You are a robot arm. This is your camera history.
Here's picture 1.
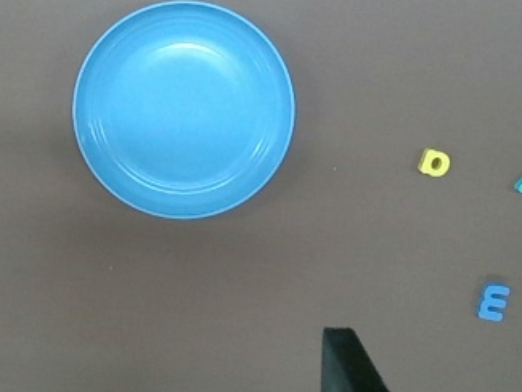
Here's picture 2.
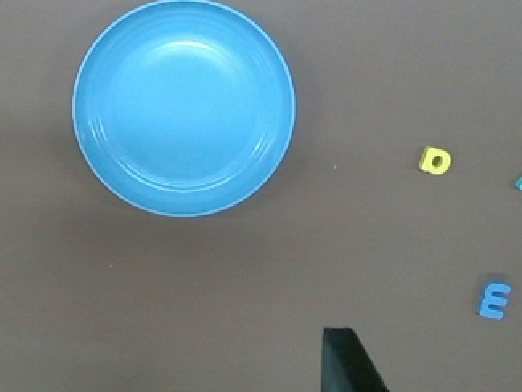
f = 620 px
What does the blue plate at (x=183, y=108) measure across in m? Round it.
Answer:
about 0.20 m
